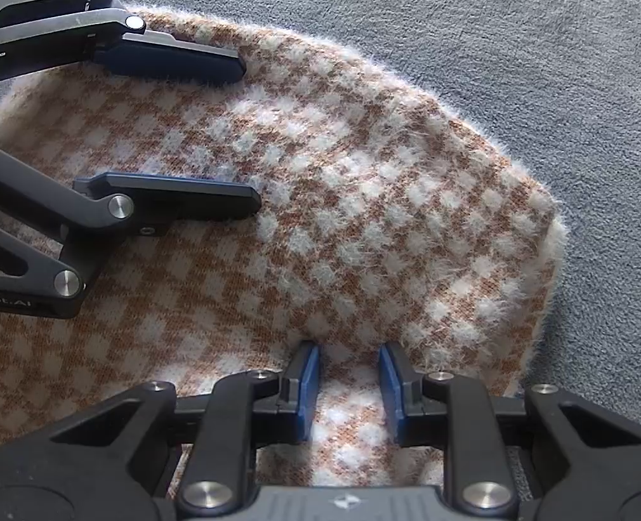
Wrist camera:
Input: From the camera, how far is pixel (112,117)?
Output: 0.166 meters
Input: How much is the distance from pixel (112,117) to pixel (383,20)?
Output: 0.198 meters
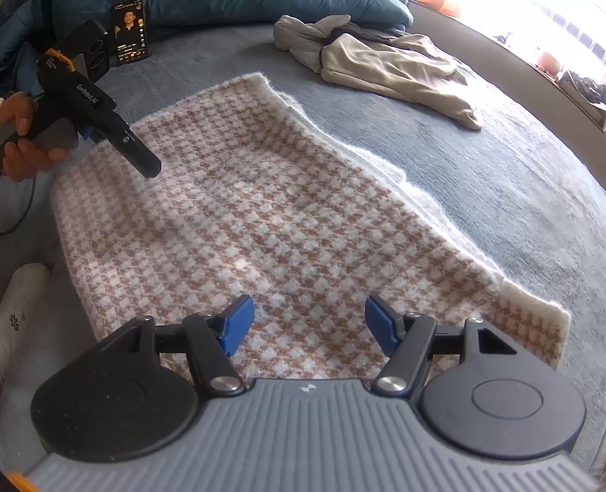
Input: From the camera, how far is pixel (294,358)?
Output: 0.181 meters
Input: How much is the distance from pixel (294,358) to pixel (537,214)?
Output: 0.477 meters
